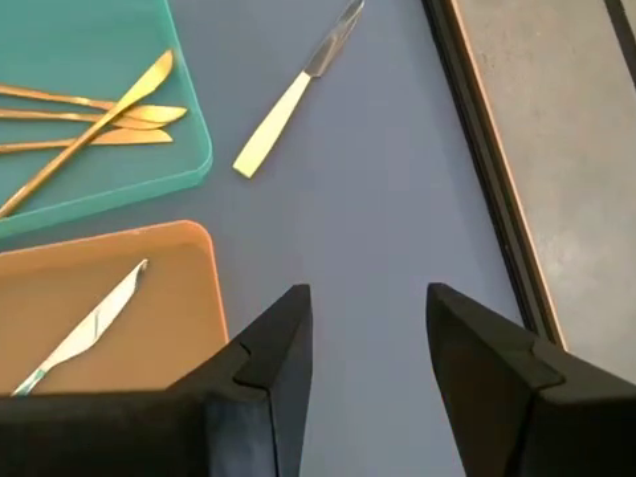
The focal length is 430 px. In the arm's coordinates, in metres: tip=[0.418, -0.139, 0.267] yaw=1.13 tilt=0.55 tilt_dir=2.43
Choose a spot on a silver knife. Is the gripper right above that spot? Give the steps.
Silver knife: at (259, 146)
Spot straight below the gripper: (284, 313)
Error right in the image ≈ -0.026 m
Error up in the image ≈ 0.145 m
Image right, in the arm's axes = (cos(yaw), sin(yaw)) = (cos(1.13), sin(1.13)) = (0.427, 0.904)
Image up, in the arm's axes = (-sin(yaw), cos(yaw)) = (-0.904, 0.427)
Move = error right × image right + error up × image up = -0.026 × (0.427, 0.904) + 0.145 × (-0.904, 0.427) = (-0.142, 0.038) m
Target = tip + move = (0.418, -0.139) + (-0.142, 0.038) = (0.276, -0.101) m
Length of the move = √((-0.142)² + 0.038²) = 0.147 m
Lined up (within 0.02 m)? 0.147 ≥ 0.02, so no
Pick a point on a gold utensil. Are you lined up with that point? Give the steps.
Gold utensil: at (158, 72)
Spot straight below the gripper: (284, 313)
Error right in the image ≈ -0.114 m
Error up in the image ≈ 0.205 m
Image right, in the arm's axes = (cos(yaw), sin(yaw)) = (cos(1.13), sin(1.13)) = (0.427, 0.904)
Image up, in the arm's axes = (-sin(yaw), cos(yaw)) = (-0.904, 0.427)
Move = error right × image right + error up × image up = -0.114 × (0.427, 0.904) + 0.205 × (-0.904, 0.427) = (-0.234, -0.016) m
Target = tip + move = (0.418, -0.139) + (-0.234, -0.016) = (0.184, -0.155) m
Length of the move = √((-0.234)² + (-0.016)²) = 0.235 m
Lined up (within 0.02 m)? 0.235 ≥ 0.02, so no
